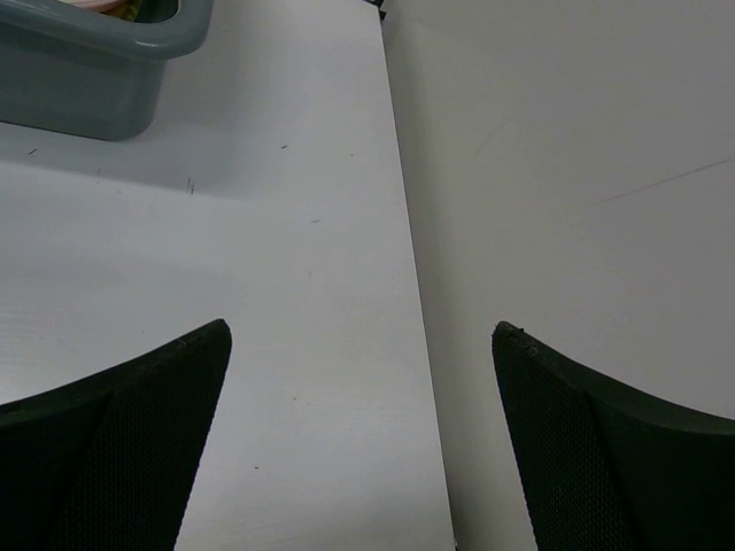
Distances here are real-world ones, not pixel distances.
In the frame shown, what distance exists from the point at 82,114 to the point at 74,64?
0.204 feet

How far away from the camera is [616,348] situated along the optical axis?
0.313m

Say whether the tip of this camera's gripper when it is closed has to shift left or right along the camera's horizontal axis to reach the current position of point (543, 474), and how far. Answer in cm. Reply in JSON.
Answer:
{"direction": "right", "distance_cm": 4.4}

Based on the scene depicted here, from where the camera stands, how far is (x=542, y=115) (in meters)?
0.393

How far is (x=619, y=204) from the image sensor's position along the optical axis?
321mm

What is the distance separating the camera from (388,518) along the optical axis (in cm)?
37.2

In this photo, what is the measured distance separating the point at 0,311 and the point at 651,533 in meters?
0.380

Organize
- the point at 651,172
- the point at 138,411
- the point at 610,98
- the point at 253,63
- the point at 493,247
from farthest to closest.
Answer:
1. the point at 253,63
2. the point at 493,247
3. the point at 610,98
4. the point at 651,172
5. the point at 138,411

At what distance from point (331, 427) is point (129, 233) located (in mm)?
230

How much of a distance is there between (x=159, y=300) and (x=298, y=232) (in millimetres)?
140

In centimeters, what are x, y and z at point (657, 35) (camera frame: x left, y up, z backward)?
(-19.3, 16.4, -30.8)

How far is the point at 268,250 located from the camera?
41.3cm

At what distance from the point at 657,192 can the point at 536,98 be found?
0.500ft

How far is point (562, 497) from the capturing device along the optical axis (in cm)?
9.3

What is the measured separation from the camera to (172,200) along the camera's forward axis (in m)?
0.390

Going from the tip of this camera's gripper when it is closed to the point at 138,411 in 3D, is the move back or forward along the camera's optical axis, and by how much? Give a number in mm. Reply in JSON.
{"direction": "back", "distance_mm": 57}

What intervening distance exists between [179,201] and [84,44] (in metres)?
0.150

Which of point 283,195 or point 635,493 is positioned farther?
point 283,195

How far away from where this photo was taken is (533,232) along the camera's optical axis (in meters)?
0.390

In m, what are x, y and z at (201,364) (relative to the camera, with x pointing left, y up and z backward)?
(0.049, -0.026, -0.125)

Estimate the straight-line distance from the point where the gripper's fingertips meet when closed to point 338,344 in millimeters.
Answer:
267

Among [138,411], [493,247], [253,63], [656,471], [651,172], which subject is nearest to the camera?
[656,471]

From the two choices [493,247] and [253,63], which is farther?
[253,63]

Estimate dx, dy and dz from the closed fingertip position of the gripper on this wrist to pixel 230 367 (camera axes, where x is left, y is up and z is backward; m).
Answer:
(0.112, -0.057, -0.209)

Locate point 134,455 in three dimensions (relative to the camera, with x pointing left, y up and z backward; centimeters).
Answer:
(5.0, -3.8, -9.2)

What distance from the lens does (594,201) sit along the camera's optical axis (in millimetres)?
341

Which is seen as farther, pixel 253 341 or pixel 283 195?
pixel 283 195
